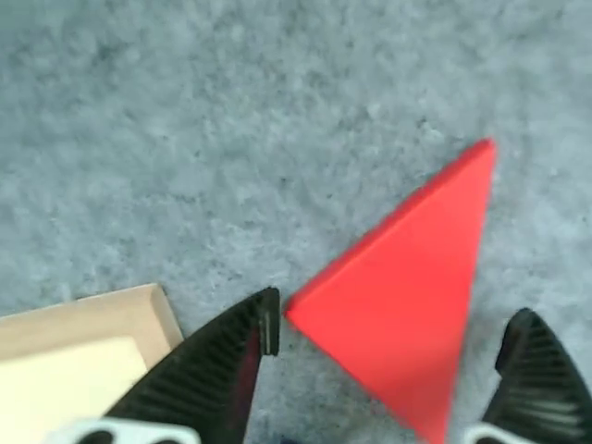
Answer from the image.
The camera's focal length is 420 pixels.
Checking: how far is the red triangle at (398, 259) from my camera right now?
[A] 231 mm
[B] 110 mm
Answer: B
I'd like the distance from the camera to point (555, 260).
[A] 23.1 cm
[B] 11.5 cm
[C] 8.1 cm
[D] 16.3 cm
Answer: B
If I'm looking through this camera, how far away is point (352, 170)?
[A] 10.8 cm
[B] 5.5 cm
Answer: A
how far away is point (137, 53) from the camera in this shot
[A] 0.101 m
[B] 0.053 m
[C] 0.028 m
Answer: A
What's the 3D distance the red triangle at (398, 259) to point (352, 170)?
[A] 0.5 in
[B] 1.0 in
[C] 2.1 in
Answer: B
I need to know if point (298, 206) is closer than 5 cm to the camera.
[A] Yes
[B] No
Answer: B
